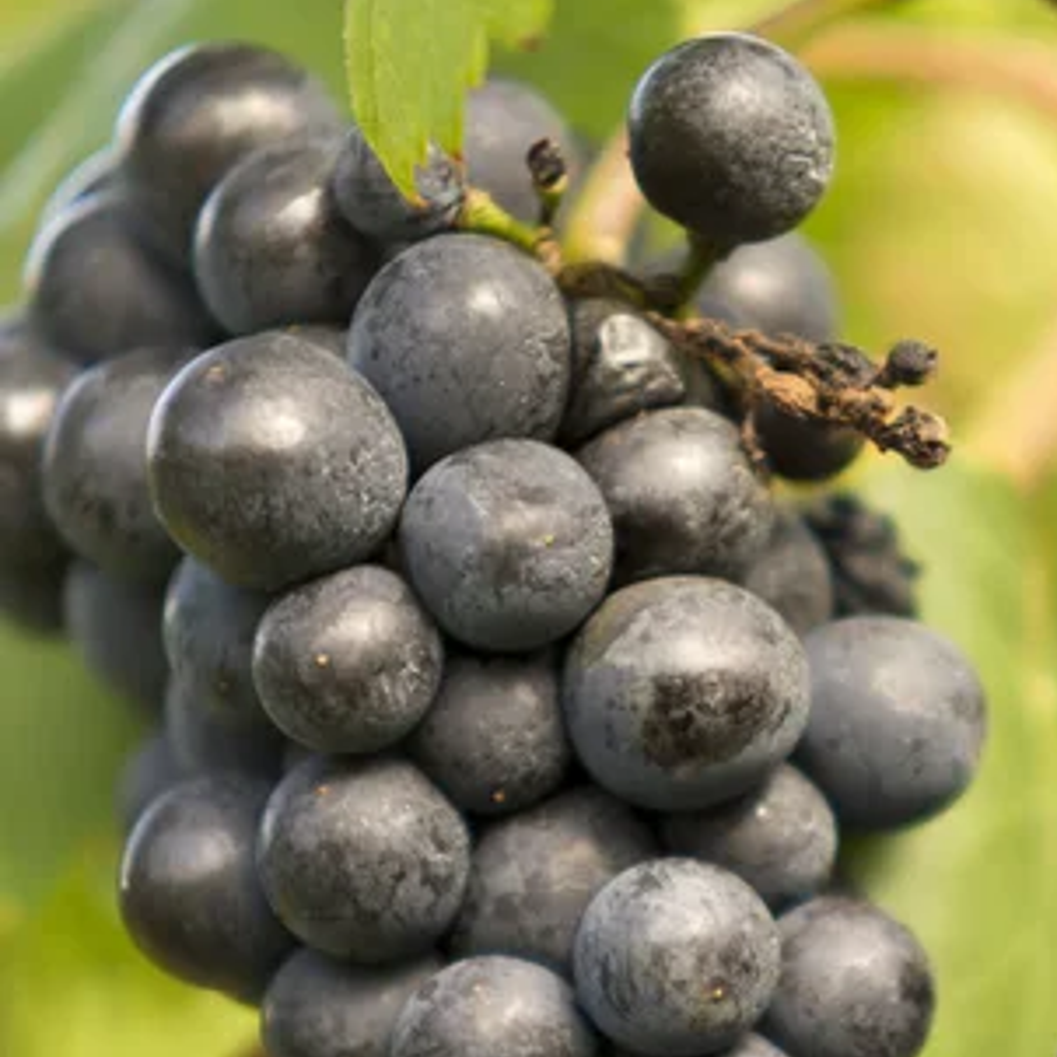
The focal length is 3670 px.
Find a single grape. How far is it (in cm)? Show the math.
Location: (274, 463)
Edge pixels: (169, 390), (383, 537)
Size in the image = √((383 − 169)² + (537 − 390)²) = 260 px
Real size ≈ 1.7 cm
Depth = focal length × real size / size in the image = 3670 × 1.7 / 260 = 24.0 cm
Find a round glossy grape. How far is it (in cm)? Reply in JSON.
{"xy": [488, 1041], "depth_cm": 23.2}
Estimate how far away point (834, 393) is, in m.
0.238
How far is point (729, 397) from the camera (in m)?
0.254
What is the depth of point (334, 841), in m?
0.237
